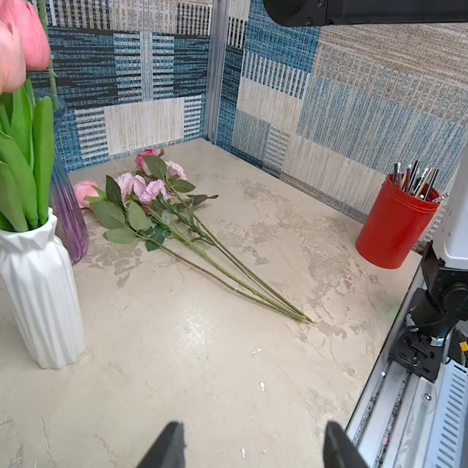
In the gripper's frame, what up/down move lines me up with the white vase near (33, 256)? Go 3.5 centimeters down.
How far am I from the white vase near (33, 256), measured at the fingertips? 27.7 centimeters in a straight line.
